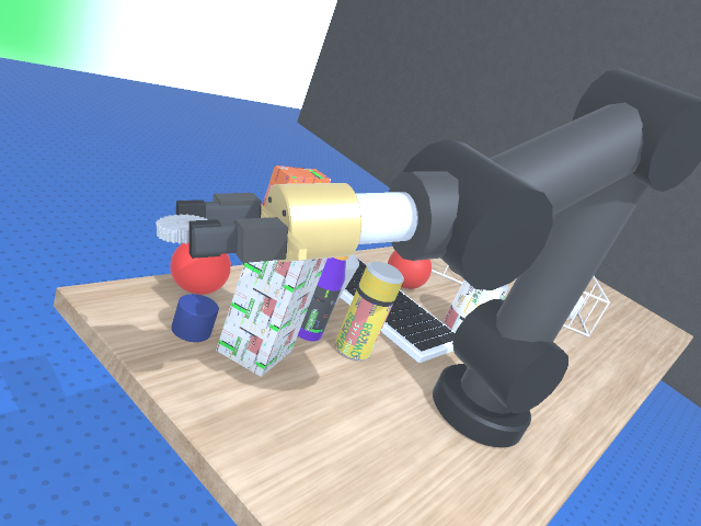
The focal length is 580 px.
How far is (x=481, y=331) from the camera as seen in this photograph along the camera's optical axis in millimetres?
732

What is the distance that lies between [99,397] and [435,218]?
1693mm

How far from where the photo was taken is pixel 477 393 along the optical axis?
743 mm

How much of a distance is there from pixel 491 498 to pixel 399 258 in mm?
485

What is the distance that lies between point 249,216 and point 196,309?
27.4 centimetres

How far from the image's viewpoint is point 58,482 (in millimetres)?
1560

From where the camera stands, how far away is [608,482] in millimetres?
2397

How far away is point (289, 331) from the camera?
0.71 m

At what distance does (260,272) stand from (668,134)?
1.497 feet

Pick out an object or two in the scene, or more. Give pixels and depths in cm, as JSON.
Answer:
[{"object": "bottle", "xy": [323, 299], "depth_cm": 77.8}, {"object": "box", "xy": [268, 311], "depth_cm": 67.0}, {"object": "gear", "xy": [175, 228], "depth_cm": 41.5}, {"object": "cylinder", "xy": [194, 318], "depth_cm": 69.8}]

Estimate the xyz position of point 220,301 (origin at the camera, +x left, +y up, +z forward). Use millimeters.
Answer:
(179, -54, 815)

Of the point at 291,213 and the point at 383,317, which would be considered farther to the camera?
the point at 383,317

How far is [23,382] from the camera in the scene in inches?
71.55

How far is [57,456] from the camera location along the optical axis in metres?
1.63

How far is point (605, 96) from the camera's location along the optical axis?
0.62 metres

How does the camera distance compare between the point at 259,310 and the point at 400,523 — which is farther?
the point at 259,310

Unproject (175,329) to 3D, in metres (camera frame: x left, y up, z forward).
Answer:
(0.209, -0.080, 0.711)
